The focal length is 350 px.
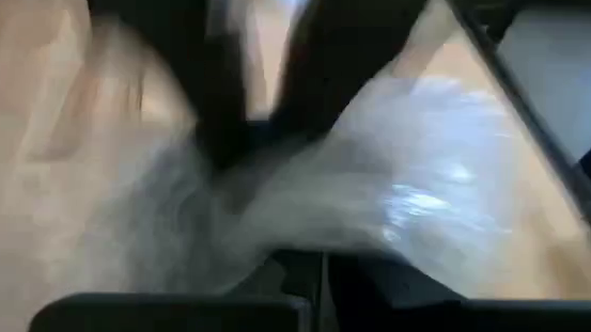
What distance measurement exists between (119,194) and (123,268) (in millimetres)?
53

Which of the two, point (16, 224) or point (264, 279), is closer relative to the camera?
point (264, 279)

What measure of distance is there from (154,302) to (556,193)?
10.62 inches

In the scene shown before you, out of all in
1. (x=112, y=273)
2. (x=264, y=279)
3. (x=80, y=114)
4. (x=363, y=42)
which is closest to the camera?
(x=264, y=279)

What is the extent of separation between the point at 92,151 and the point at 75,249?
0.244 feet

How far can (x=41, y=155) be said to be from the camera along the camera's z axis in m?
0.240

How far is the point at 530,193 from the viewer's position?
0.227 metres

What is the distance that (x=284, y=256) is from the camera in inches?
2.91

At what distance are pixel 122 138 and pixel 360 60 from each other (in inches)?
8.47

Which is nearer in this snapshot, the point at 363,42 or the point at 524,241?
the point at 363,42

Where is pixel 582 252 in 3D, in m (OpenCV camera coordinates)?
(0.171, 0.051, 0.204)

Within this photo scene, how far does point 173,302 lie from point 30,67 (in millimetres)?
350

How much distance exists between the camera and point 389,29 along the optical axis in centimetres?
8.5

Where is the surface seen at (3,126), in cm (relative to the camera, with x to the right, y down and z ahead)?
(-21.9, -3.0, 25.6)

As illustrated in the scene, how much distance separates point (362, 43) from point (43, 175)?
0.239 metres

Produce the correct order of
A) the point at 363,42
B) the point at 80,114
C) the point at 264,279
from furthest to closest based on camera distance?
the point at 80,114 → the point at 363,42 → the point at 264,279

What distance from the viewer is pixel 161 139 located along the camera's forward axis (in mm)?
250

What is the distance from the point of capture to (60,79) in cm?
28.5

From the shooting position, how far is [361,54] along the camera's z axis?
0.292 feet

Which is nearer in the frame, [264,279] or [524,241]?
[264,279]

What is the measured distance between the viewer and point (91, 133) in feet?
0.826

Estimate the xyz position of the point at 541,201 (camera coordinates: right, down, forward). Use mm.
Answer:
(161, 23, 225)

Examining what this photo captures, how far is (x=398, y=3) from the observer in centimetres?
8.1
